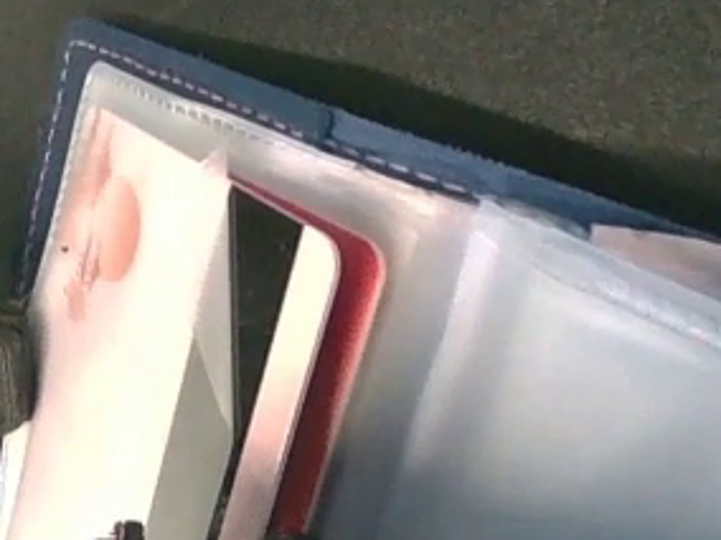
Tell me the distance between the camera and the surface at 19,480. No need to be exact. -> About 135 mm.
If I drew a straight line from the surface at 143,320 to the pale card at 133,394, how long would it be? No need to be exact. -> About 9 mm.
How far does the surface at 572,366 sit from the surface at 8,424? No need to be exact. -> About 79 mm.
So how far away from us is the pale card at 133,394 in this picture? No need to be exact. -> About 118 mm.
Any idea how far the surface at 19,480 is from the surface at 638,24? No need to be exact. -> About 99 mm.
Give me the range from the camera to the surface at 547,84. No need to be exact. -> About 92 mm.
